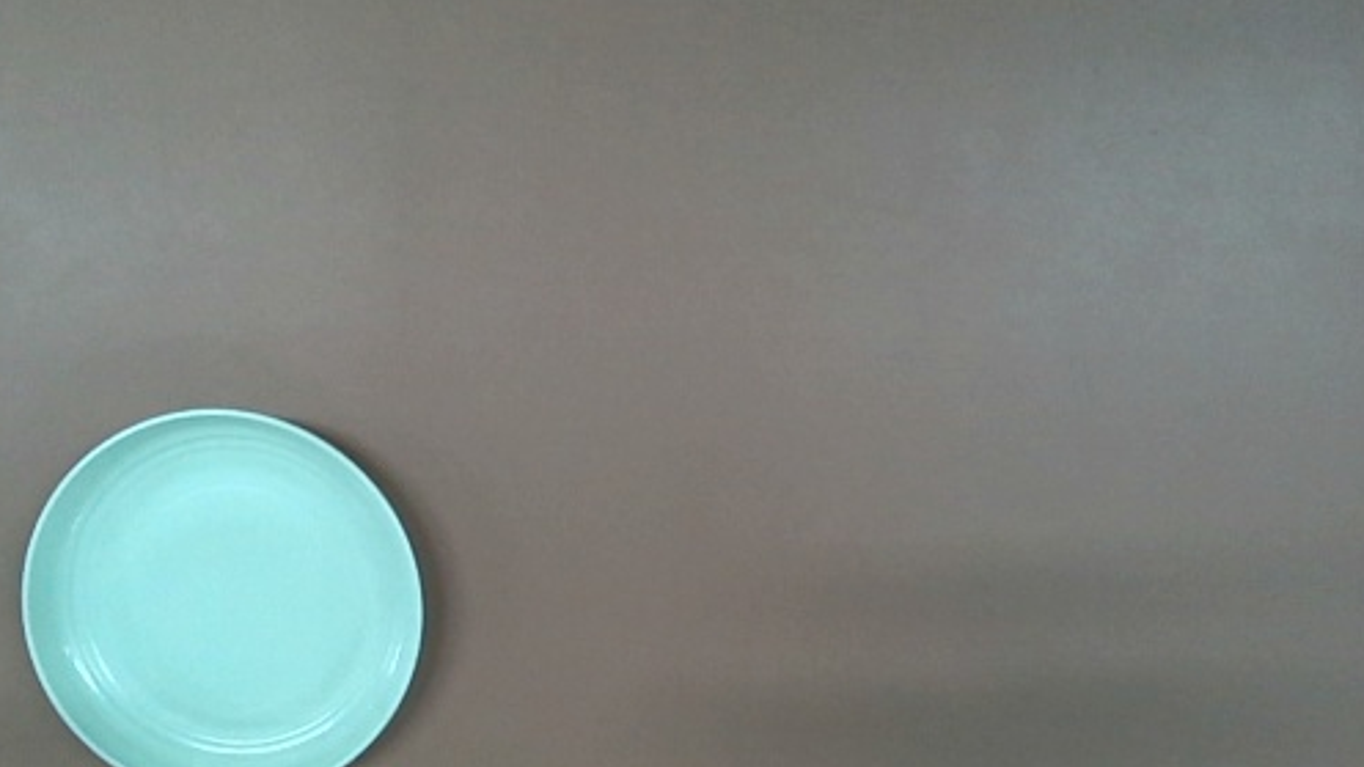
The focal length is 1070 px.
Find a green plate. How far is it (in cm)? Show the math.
Position in the image: (221, 578)
Edges: (23, 606), (422, 606)
Span in pixels = 422 − 23 = 399 px
Physical span ≈ 19.9 cm
Distance from the camera = focal length × physical span / span in pixels = 1070 × 19.9 / 399 = 53.4 cm
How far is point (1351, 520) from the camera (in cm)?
54.1
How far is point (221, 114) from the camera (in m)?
0.524
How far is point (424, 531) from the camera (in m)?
0.545
